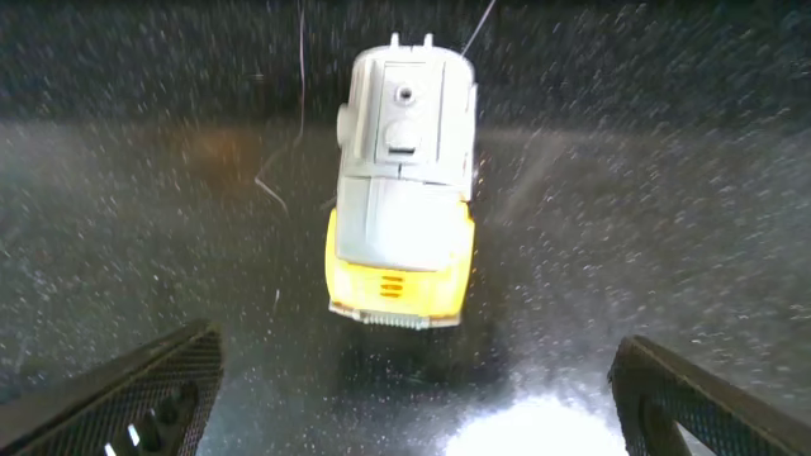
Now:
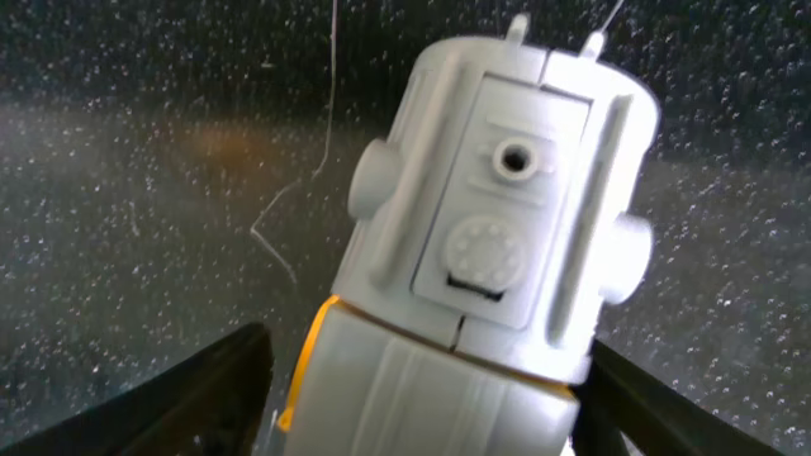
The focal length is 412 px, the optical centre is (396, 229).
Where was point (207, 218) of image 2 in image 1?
[225, 175]
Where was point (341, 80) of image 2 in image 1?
[308, 83]
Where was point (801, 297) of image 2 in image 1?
[590, 191]
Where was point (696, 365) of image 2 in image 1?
[533, 238]
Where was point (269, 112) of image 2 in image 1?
[262, 106]
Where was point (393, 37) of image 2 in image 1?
[340, 54]
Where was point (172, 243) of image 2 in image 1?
[203, 193]
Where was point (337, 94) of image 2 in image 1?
[306, 92]
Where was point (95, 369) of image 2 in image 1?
[156, 277]
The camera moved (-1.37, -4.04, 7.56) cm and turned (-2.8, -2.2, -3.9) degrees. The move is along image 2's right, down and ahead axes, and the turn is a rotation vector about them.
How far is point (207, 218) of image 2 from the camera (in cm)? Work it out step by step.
Match in image 1: (225, 175)
Lens distortion: small
With the camera's turn undone = (225, 175) rotated by (2.8, 2.2, 3.9) degrees = (247, 144)
Shift in y = 144 − 218 = -74 px
Pixels from centre = 144 − 229 = -85 px
Depth = (focal length × move down − pixels from centre × move ahead) ÷ shift = (412 × (-4.04) − (-85) × 7.56) ÷ (-74) = (-1664.48 − (-642.6)) ÷ (-74) = -1021.88 ÷ (-74) = 13.8 cm
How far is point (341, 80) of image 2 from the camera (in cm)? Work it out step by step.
Match in image 1: (308, 83)
Lens distortion: small
With the camera's turn undone = (308, 83) rotated by (2.8, 2.2, 3.9) degrees = (334, 56)
Shift in y = 56 − 80 = -24 px
Pixels from centre = 56 − 229 = -173 px
Depth = (focal length × move down − pixels from centre × move ahead) ÷ shift = (412 × (-4.04) − (-173) × 7.56) ÷ (-24) = (-1664.48 − (-1307.88)) ÷ (-24) = -356.6 ÷ (-24) = 14.9 cm
